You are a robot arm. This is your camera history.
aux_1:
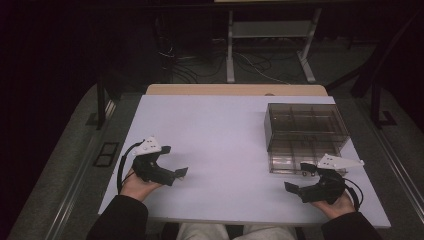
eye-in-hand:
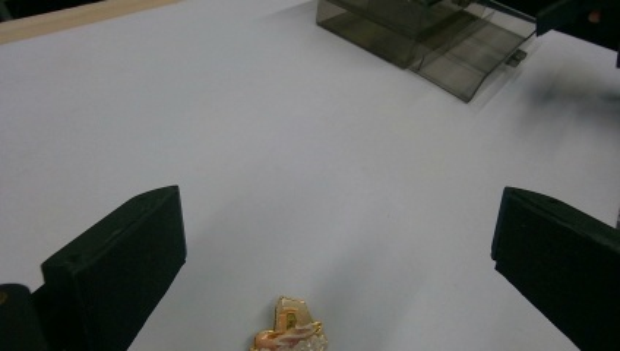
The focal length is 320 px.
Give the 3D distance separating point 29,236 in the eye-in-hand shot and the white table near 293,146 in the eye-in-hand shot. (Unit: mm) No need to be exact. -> 178
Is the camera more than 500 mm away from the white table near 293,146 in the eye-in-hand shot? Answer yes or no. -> No.
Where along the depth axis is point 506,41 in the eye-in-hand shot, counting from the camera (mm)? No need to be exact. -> 434
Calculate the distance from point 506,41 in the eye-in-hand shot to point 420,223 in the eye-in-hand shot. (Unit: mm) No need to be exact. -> 358
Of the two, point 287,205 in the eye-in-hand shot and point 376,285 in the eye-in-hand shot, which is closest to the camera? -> point 376,285 in the eye-in-hand shot
